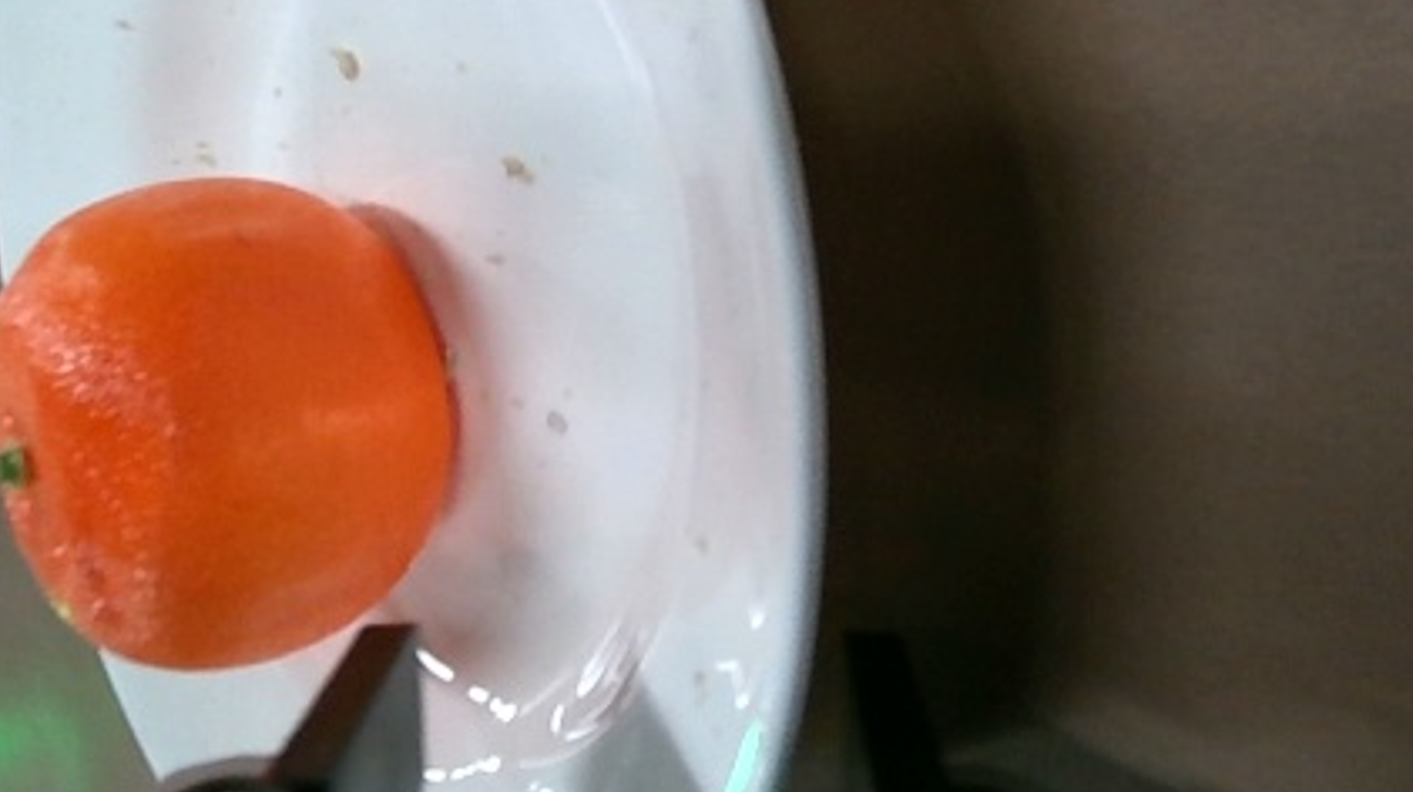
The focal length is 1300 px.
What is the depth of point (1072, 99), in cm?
13.2
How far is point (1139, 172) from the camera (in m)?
0.128
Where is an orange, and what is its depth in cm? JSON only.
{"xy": [223, 424], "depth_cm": 17.7}
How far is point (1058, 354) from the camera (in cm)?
13.7
